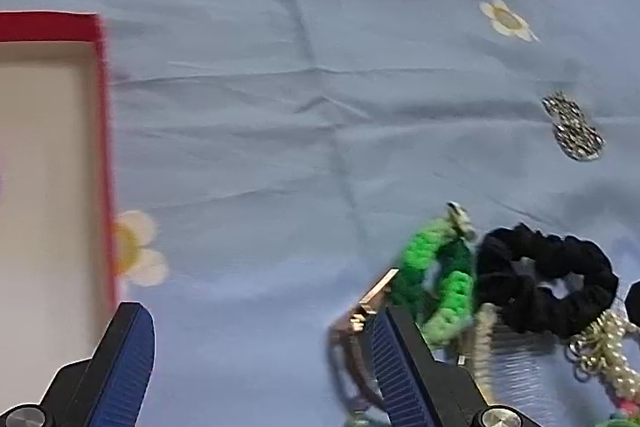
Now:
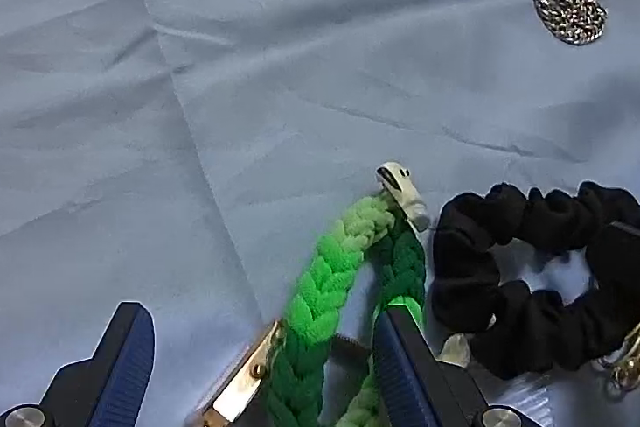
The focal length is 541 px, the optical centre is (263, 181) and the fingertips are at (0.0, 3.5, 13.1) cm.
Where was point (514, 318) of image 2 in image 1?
[525, 300]
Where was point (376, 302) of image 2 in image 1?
[443, 278]
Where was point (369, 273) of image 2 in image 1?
[437, 264]
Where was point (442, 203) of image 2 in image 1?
[485, 232]
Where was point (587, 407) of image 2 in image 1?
[565, 385]
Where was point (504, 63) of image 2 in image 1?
[529, 163]
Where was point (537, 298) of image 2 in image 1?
[540, 290]
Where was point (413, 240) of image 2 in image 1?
[465, 247]
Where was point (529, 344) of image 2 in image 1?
[535, 312]
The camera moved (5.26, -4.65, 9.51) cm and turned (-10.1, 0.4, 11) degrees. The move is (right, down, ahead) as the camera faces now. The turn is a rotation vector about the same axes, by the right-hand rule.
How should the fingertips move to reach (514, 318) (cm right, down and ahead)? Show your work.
Match in image 1: (525, 300)
Lens distortion: significant, but it mostly cancels in the depth
With the camera's turn undone = (525, 300) rotated by (10.1, -0.4, -11) degrees = (525, 153)
Disparity in y = 153 - 318 = -165 px
Pixels from centre = 153 - 181 = -28 px
Depth = (focal length * move down - pixels from centre * move ahead) / disparity = (541 * (-4.65) - (-28) * 9.51) / (-165) = (-2515.65 - (-266.28)) / (-165) = -2249.37 / (-165) = 13.6 cm
Right of the camera ~ 7.0 cm
Down from the camera ~ 3.8 cm
Offset = (right, down, depth) - fingertips = (7.0, 3.8, 13.6) - (0.0, 3.5, 13.1) = (7.0, 0.3, 0.5) cm
If I closed now, would that point be between the fingertips? no
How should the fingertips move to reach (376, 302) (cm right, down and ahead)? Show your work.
Match in image 1: (443, 278)
Lens distortion: small
With the camera's turn undone = (443, 278) rotated by (10.1, -0.4, -11) degrees = (443, 147)
Disparity in y = 147 - 302 = -155 px
Pixels from centre = 147 - 181 = -34 px
Depth = (focal length * move down - pixels from centre * move ahead) / disparity = (541 * (-4.65) - (-34) * 9.51) / (-155) = (-2515.65 - (-323.34)) / (-155) = -2192.31 / (-155) = 14.1 cm
Right of the camera ~ 3.1 cm
Down from the camera ~ 3.3 cm
Offset = (right, down, depth) - fingertips = (3.1, 3.3, 14.1) - (0.0, 3.5, 13.1) = (3.1, -0.2, 1.0) cm
If I closed now, would that point be between the fingertips? maybe
